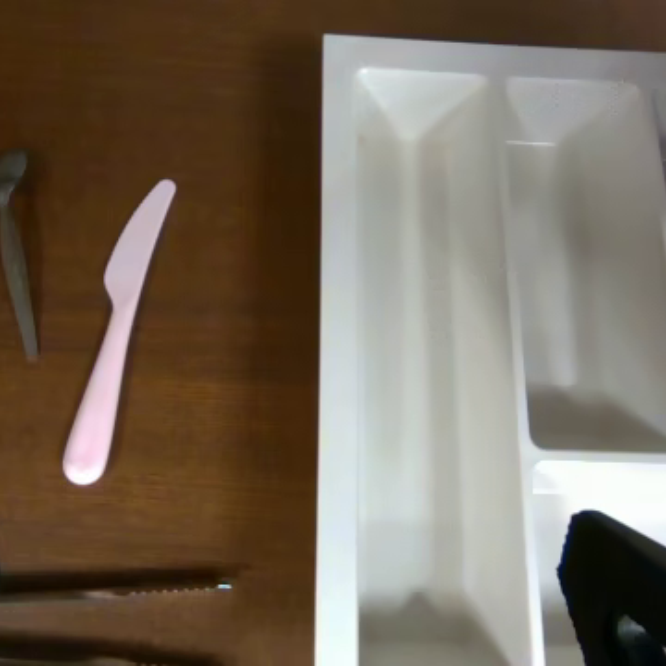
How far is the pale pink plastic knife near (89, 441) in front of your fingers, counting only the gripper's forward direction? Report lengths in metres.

0.178 m.

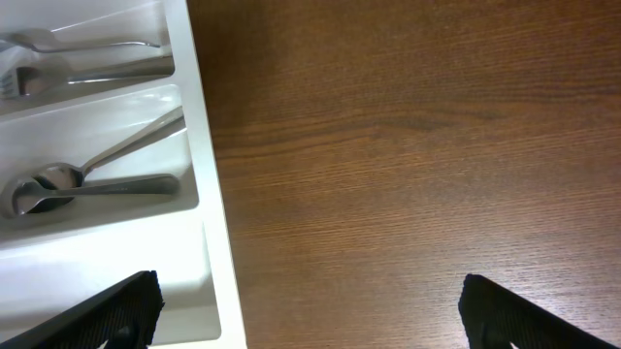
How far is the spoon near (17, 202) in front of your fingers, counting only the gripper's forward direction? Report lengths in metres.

0.191 m.

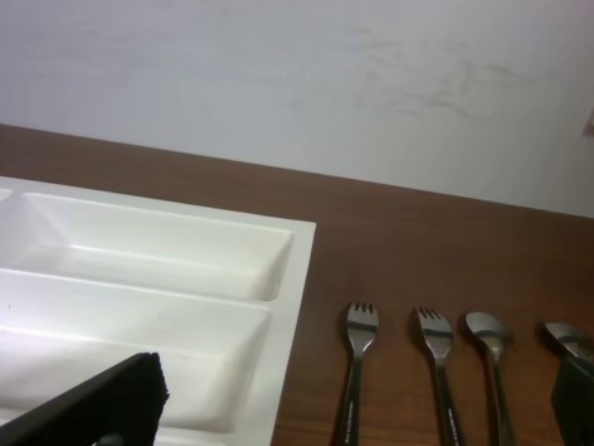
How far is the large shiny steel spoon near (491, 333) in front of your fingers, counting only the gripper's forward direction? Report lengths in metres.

0.221 m.

